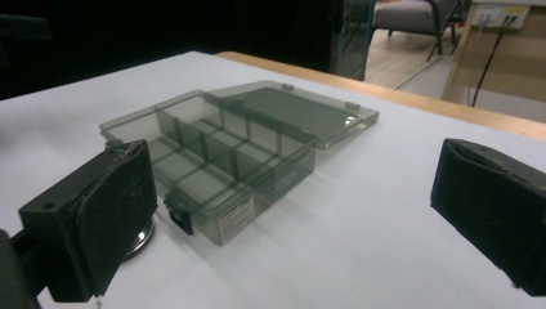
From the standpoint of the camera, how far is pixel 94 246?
0.061m

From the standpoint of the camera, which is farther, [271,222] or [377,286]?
[271,222]

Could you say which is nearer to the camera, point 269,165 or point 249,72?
point 269,165

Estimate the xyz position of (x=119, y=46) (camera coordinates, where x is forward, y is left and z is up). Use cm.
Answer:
(87.8, 48.4, 33.9)

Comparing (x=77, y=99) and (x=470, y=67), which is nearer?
(x=77, y=99)

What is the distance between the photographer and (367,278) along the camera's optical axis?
0.188 metres

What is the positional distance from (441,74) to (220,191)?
279.2cm

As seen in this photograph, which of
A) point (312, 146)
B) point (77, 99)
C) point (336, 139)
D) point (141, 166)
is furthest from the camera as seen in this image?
point (77, 99)

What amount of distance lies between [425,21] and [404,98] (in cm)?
281.9

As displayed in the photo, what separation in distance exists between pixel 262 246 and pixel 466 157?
16.6cm

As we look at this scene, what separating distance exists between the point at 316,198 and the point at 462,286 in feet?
0.396

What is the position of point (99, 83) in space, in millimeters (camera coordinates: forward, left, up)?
(547, 340, 140)

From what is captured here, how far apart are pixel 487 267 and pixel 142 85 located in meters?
0.549

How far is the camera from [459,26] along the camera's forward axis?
309.6 centimetres

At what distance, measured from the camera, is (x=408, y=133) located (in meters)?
0.341

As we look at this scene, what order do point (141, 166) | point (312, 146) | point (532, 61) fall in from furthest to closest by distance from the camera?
1. point (532, 61)
2. point (312, 146)
3. point (141, 166)

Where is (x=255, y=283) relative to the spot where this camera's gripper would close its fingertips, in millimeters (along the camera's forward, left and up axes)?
(76, 20, -81)

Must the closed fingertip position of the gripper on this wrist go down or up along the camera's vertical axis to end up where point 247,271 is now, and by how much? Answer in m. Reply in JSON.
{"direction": "down", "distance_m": 0.076}

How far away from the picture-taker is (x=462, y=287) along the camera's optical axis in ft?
0.584

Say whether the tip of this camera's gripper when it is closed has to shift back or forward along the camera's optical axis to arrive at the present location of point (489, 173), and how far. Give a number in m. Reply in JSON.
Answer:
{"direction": "back", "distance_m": 0.045}

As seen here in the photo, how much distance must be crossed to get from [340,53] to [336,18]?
29.4cm

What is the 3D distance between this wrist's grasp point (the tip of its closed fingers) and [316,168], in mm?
183

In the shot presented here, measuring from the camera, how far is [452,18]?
116.06 inches

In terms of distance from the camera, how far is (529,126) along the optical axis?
38.3cm

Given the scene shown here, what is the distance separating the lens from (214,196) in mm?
259

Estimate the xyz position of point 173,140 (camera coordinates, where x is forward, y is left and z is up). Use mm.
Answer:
(341, 121, 16)

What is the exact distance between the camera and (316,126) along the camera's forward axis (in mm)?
356
